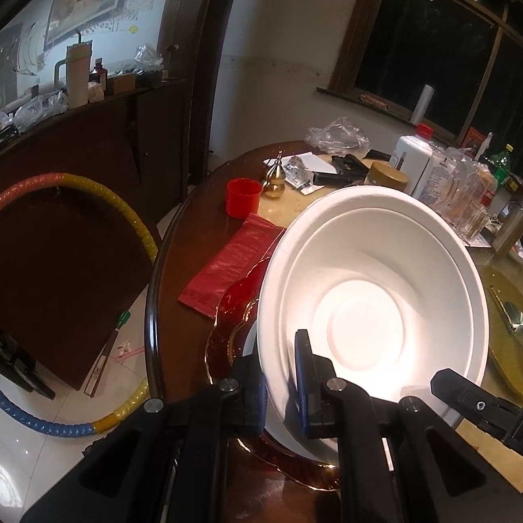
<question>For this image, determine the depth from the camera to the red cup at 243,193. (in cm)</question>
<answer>37</answer>
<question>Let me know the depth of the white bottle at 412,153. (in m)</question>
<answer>0.34</answer>
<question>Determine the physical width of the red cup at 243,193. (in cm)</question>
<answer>5</answer>
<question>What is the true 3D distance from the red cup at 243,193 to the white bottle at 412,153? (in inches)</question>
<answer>12</answer>
